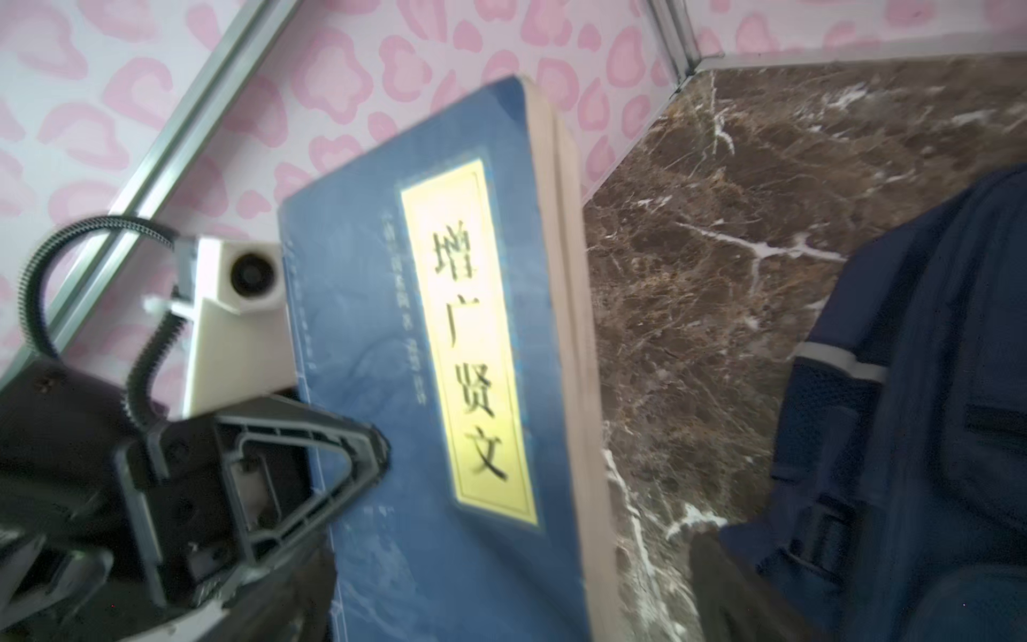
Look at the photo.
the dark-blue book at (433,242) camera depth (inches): 3.9
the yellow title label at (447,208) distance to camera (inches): 3.7
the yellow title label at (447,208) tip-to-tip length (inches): 3.5
